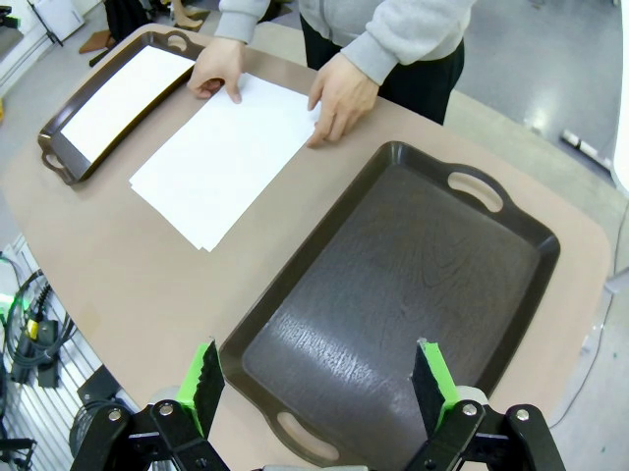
Point to the bare tray.
=> (393,285)
